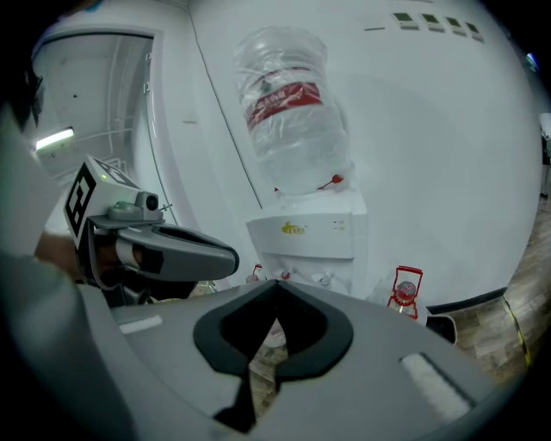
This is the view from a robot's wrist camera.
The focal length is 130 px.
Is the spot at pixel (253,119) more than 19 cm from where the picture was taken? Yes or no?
yes
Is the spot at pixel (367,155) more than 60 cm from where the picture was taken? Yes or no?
no
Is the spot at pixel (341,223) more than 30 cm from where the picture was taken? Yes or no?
no
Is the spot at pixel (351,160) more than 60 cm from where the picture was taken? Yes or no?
no
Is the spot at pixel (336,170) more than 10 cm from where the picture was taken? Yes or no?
yes
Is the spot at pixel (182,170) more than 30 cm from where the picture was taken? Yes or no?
yes
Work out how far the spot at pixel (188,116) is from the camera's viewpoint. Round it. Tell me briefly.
57 cm, roughly.
